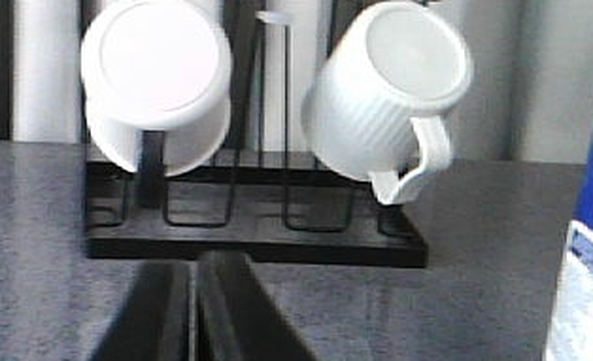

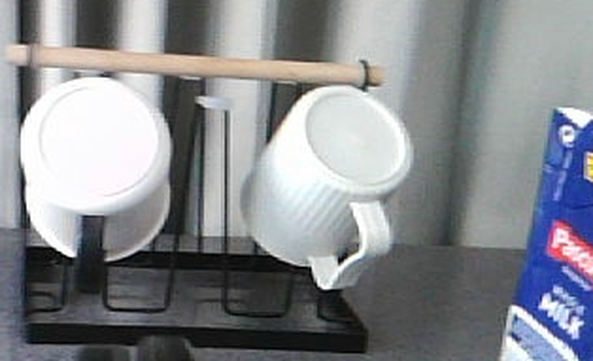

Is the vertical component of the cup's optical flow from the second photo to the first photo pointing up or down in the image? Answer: up
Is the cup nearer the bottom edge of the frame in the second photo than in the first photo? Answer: yes
